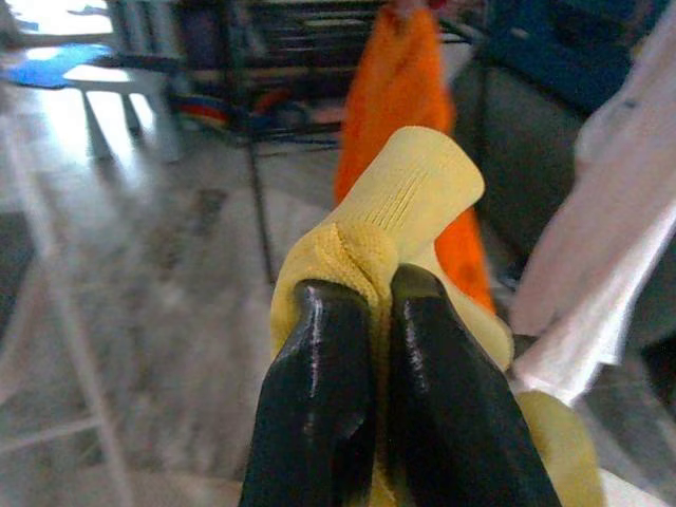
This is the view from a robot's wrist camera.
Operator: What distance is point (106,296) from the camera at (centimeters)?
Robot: That's 95.1cm.
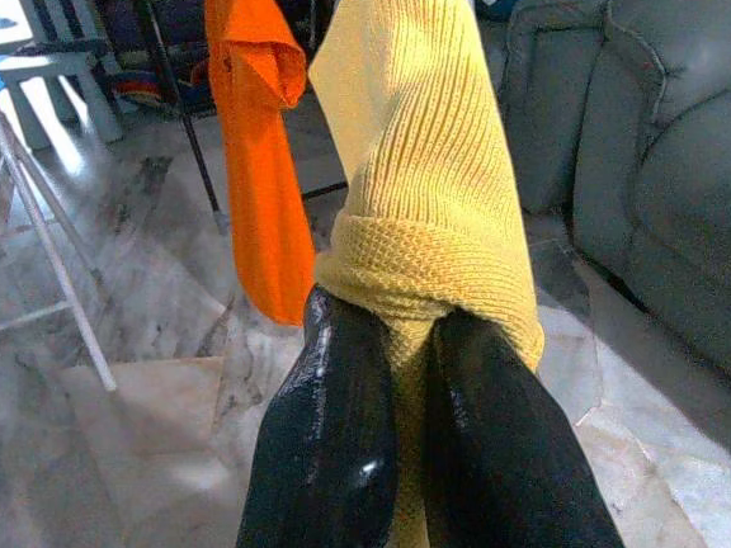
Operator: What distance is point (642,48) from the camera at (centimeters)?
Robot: That's 77.4cm.
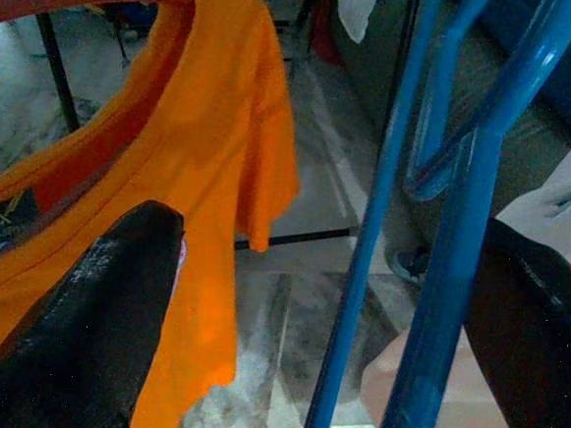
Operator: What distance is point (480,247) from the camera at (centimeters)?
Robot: That's 8.2cm.
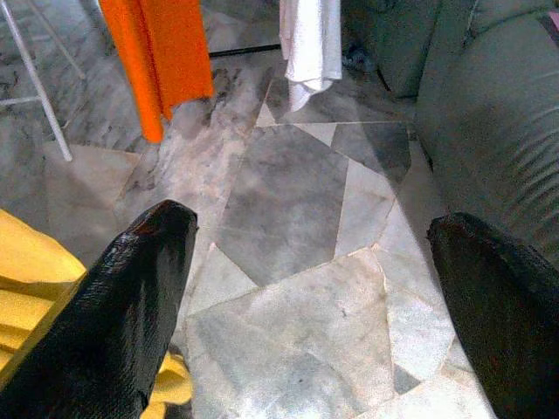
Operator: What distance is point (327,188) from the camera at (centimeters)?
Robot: That's 90.6cm.
